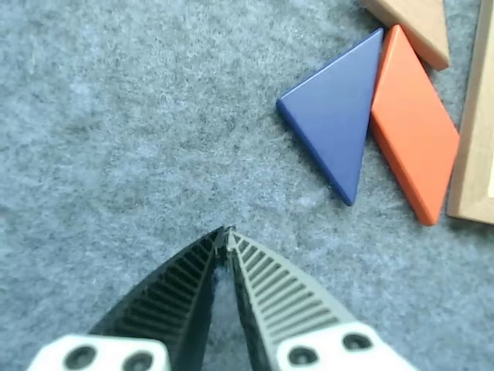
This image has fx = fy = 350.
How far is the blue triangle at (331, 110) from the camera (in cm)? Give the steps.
Physical size ≈ 3.4 cm
Edges: (276, 101), (369, 117)
Size in pixels = √((369 − 276)² + (117 − 101)²) = 94 px
Depth = focal length × physical size ÷ size in pixels = 350 × 3.4 ÷ 94 = 12.7 cm
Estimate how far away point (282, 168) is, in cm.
13.2
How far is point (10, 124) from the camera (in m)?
0.13
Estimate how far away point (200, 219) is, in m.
0.13
